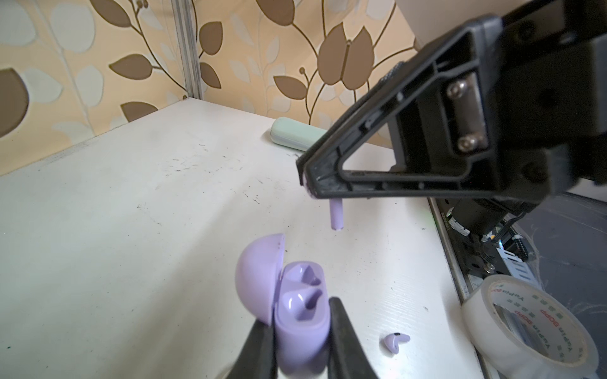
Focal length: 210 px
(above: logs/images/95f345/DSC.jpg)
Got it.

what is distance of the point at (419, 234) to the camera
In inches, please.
14.4 in
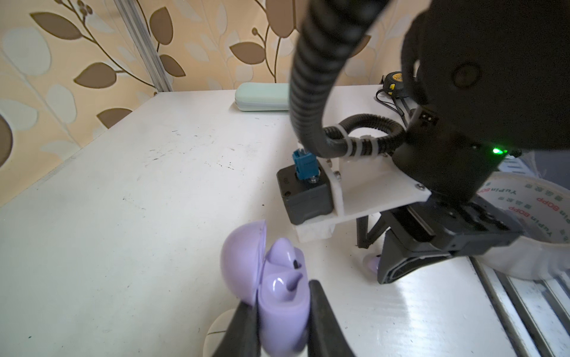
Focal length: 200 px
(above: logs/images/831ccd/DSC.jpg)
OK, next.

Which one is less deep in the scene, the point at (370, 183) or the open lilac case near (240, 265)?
the open lilac case near (240, 265)
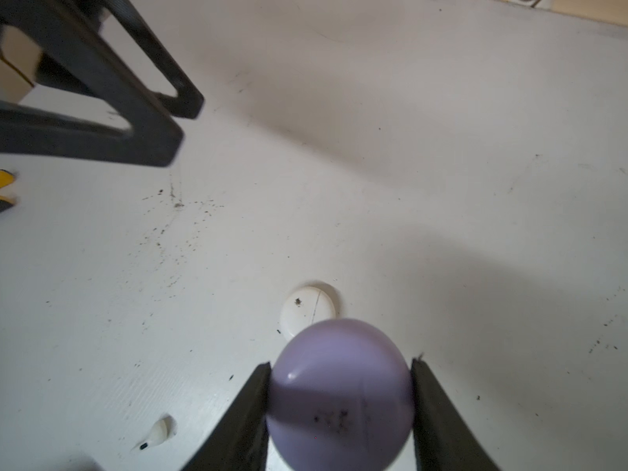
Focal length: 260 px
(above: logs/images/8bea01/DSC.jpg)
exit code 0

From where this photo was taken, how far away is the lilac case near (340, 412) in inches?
3.2 in
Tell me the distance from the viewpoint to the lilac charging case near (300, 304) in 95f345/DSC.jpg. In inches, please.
3.2 in
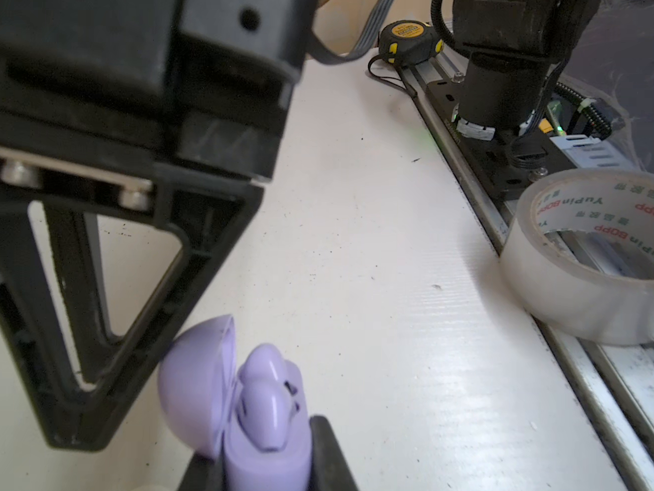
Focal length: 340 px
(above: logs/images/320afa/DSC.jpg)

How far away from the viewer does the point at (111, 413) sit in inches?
3.1 in
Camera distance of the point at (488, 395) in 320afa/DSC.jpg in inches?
8.2 in
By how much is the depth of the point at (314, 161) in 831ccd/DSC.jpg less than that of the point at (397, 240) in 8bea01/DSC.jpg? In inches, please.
5.5 in
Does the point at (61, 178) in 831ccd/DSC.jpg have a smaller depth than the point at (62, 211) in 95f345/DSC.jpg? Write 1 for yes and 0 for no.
0
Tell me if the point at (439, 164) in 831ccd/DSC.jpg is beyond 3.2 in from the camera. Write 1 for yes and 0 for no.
1
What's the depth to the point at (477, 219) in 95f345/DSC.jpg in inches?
13.5 in
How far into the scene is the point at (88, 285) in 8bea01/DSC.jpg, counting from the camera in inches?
12.1 in
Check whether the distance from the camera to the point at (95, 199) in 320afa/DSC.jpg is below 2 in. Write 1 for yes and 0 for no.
0
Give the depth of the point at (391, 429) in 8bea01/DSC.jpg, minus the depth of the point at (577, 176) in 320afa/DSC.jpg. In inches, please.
-6.7 in
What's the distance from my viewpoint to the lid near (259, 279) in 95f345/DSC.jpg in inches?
3.2 in
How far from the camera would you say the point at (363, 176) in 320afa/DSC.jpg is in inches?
13.5 in
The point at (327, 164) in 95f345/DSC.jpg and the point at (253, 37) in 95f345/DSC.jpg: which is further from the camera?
the point at (253, 37) in 95f345/DSC.jpg
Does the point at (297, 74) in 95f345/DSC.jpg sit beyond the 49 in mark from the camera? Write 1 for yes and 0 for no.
0
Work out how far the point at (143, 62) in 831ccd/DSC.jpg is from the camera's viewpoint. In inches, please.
25.0 in
